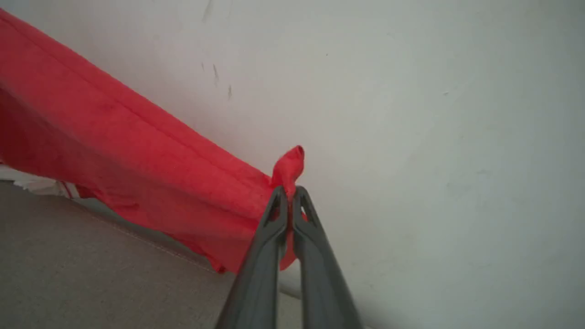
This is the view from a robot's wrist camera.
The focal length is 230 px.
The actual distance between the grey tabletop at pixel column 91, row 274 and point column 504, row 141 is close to 0.445 m.
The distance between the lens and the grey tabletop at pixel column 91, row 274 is 0.246 m.
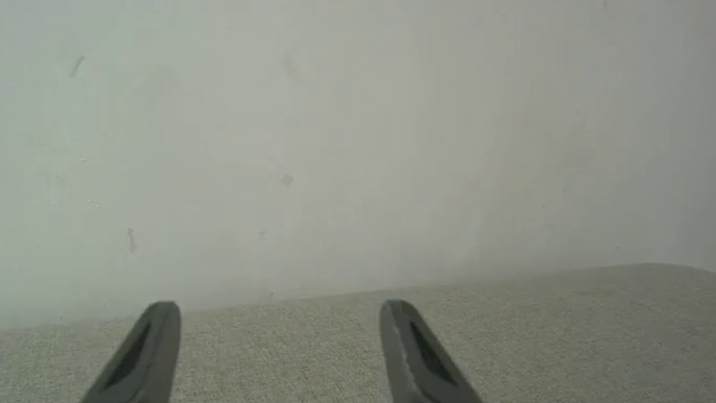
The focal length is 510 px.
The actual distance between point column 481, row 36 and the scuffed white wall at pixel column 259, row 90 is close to 0.196 m.
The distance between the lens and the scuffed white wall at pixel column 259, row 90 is 0.388 m.
